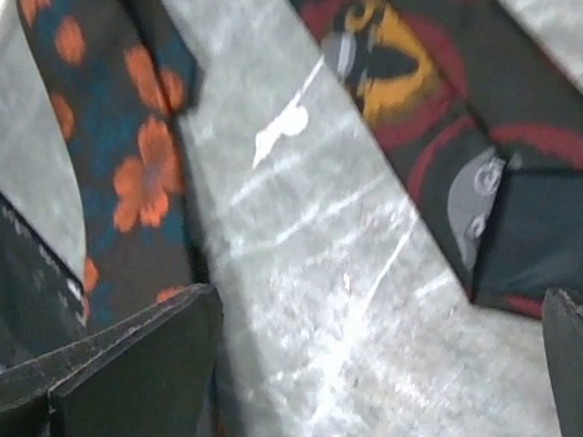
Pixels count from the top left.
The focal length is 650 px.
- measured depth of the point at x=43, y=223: 36.1 cm
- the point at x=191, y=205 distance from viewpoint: 31.1 cm
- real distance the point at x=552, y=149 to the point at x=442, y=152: 4.2 cm
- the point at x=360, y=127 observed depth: 26.9 cm
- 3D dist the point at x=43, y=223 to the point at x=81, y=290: 4.5 cm
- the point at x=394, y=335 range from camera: 25.0 cm
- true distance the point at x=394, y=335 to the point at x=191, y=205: 11.7 cm
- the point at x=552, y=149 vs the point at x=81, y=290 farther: the point at x=81, y=290
